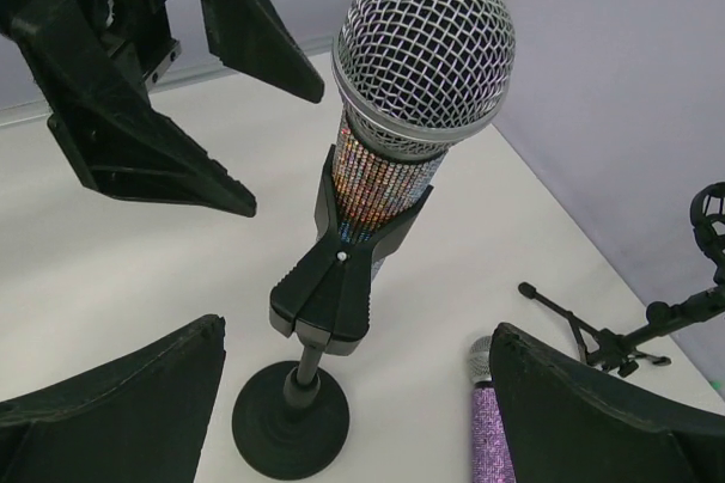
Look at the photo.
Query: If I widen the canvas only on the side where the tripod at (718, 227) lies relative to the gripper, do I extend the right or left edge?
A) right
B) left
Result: A
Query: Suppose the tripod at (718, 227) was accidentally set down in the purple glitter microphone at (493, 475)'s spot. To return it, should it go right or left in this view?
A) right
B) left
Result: A
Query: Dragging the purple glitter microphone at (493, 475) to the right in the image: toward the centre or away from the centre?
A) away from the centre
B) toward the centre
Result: A
